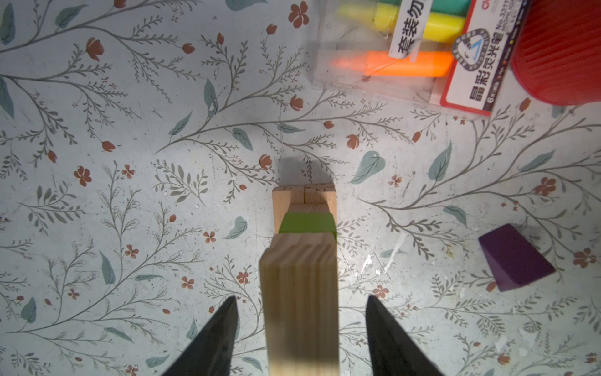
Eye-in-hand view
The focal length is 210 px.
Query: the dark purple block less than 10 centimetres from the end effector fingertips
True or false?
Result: False.
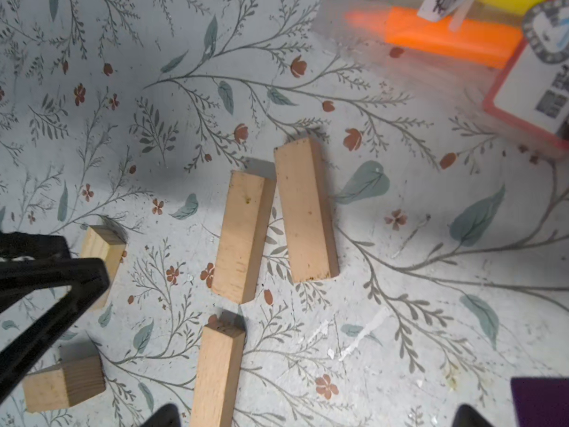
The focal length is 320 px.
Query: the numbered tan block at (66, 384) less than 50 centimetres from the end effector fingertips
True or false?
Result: True.
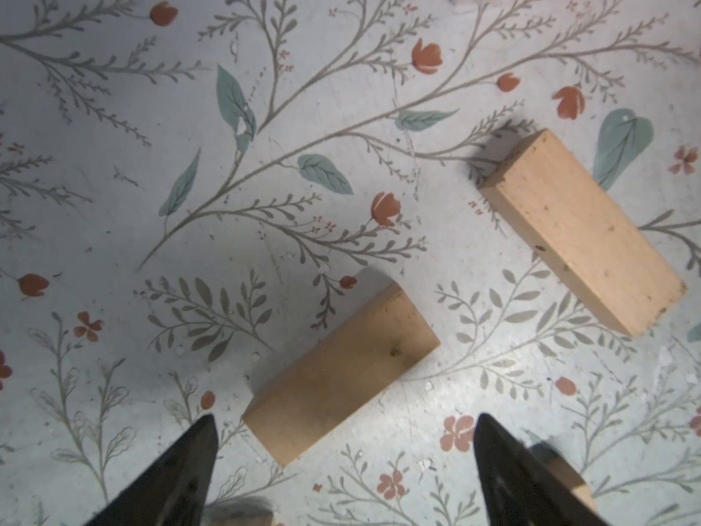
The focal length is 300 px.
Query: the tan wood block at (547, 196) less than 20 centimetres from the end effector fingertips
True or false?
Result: True.
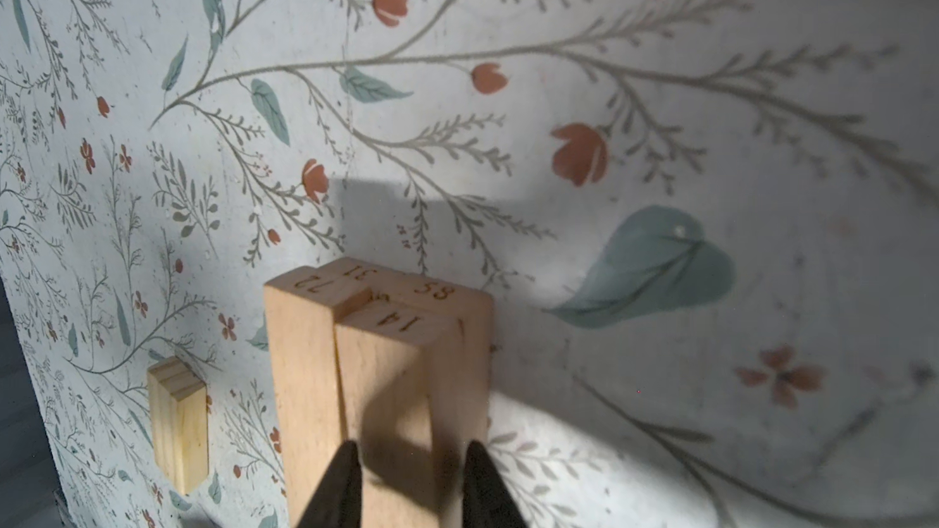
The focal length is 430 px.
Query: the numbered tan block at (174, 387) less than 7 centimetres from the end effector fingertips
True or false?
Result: False.
